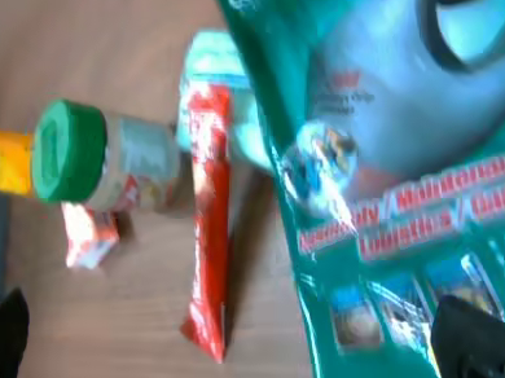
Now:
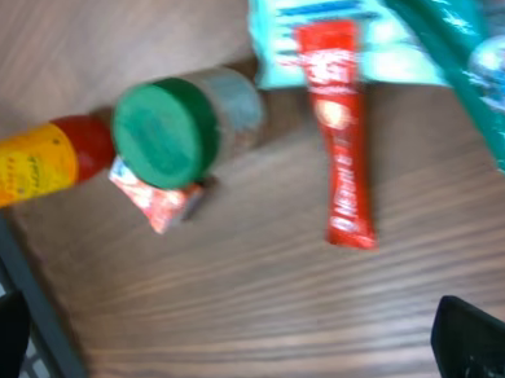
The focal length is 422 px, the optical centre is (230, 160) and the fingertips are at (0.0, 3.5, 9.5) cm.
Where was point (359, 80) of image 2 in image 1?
[232, 155]
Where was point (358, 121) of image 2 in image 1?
[217, 194]
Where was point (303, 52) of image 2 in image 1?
[192, 111]
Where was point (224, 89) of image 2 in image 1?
[133, 133]
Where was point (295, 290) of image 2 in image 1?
out of view
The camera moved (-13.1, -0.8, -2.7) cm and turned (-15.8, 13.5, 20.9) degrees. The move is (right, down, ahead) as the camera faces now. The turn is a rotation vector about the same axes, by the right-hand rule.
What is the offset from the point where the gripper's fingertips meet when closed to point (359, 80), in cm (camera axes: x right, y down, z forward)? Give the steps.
In image 1: (232, 155)
Lens distortion: small
Without the rotation = (232, 155) rotated by (15.8, -13.5, -20.9) degrees = (106, 54)
Shift in x = 106 - 359 = -253 px
Pixels from centre = 106 - 230 = -124 px
Depth = (focal length · move right - pixels from centre · move ahead) / shift = (422 · (-13.1) - (-124) · (-2.7)) / (-253) = (-5528.2 - 334.8) / (-253) = -5863 / (-253) = 23.2 cm
Right of the camera = (x - centre x) · depth / focal length = (359 - 230) · 23.2 / 422 = 7.1 cm
Down from the camera = (y - centre y) · depth / focal length = (80 - 160) · 23.2 / 422 = -4.4 cm
From the fingertips = (right, down, depth) - fingertips = (7.1, -4.4, 23.2) - (0.0, 3.5, 9.5) = (7.1, -7.9, 13.7) cm
Between the fingers? no
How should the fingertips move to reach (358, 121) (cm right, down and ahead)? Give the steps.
In image 1: (217, 194)
Lens distortion: small
Without the rotation = (217, 194) rotated by (15.8, -13.5, -20.9) degrees = (108, 99)
Shift in x = 108 - 358 = -250 px
Pixels from centre = 108 - 230 = -122 px
Depth = (focal length · move right - pixels from centre · move ahead) / shift = (422 · (-13.1) - (-122) · (-2.7)) / (-250) = (-5528.2 - 329.4) / (-250) = -5857.6 / (-250) = 23.4 cm
Right of the camera = (x - centre x) · depth / focal length = (358 - 230) · 23.4 / 422 = 7.1 cm
Down from the camera = (y - centre y) · depth / focal length = (121 - 160) · 23.4 / 422 = -2.2 cm
From the fingertips = (right, down, depth) - fingertips = (7.1, -2.2, 23.4) - (0.0, 3.5, 9.5) = (7.1, -5.7, 13.9) cm
Between the fingers? no
